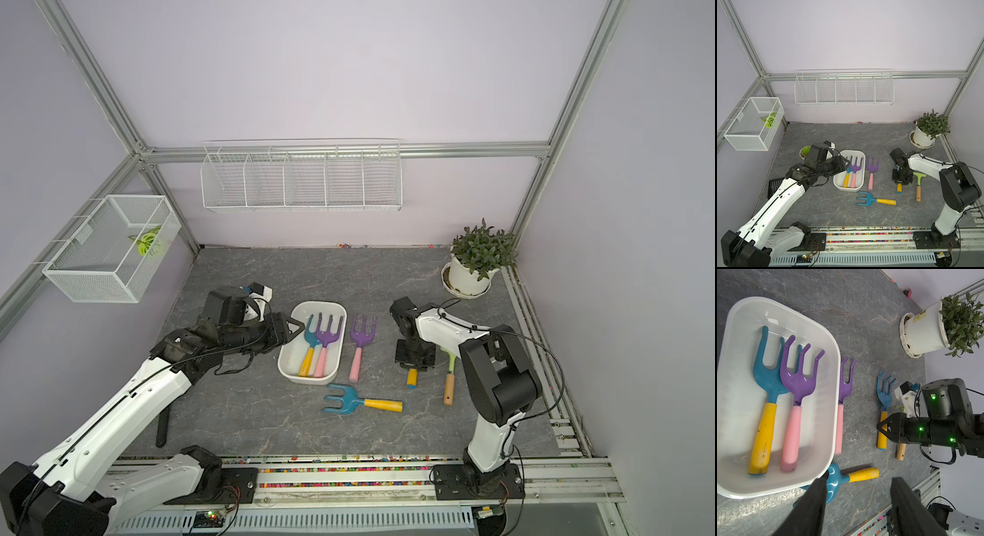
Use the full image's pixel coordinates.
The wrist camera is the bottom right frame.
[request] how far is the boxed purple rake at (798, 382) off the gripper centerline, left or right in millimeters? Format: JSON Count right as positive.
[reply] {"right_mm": -103}
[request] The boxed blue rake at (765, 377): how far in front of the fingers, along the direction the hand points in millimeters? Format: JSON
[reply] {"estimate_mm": 167}
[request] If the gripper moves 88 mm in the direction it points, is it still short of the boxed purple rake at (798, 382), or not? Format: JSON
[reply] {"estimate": true}
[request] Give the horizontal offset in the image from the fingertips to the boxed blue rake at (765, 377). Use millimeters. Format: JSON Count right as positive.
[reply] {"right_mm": -145}
